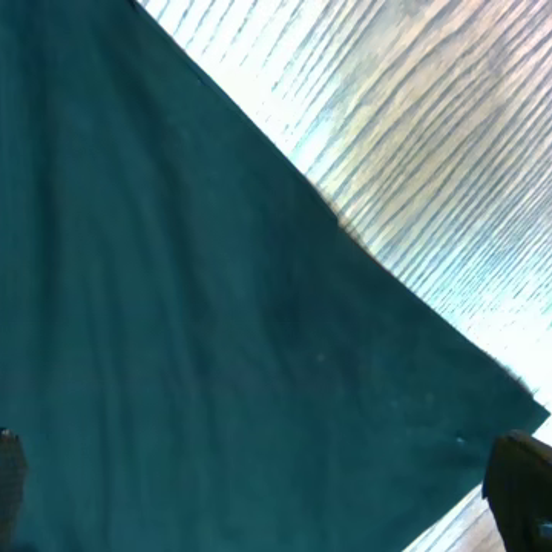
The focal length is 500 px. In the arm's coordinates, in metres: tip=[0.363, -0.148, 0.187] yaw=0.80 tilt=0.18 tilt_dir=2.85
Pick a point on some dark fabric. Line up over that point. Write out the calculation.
Dark fabric: pixel (94, 284)
Where the gripper would land: (285, 246)
Gap right in the image ≈ -0.114 m
Gap up in the image ≈ -0.027 m
Image right, in the arm's axes = (cos(yaw), sin(yaw)) = (cos(0.80), sin(0.80)) = (0.697, 0.717)
Image up, in the arm's axes = (-sin(yaw), cos(yaw)) = (-0.717, 0.697)
Move = gap right · image right + gap up · image up = -0.114 · (0.697, 0.717) + (-0.027) · (-0.717, 0.697) = (-0.060, -0.101) m
Goal = tip + move = (0.363, -0.148) + (-0.060, -0.101) = (0.303, -0.249) m
Distance to move = √((-0.060)² + (-0.101)²) = 0.117 m
Lined up before the move (within 0.02 m)? 0.117 ≥ 0.02, so no
